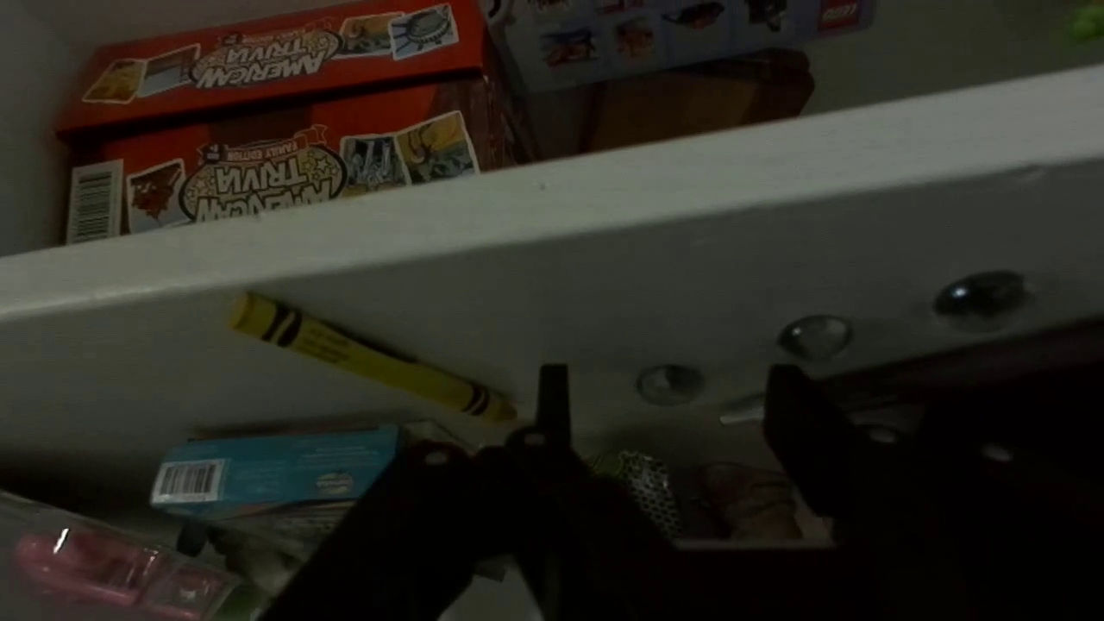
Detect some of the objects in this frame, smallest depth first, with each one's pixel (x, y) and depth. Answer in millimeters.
yellow crayon: [280, 325], 145 mm
blue box: [288, 492], 194 mm
purple lego box: [548, 45], 342 mm
red trivia game box: [356, 98], 354 mm
brown box: [768, 84], 400 mm

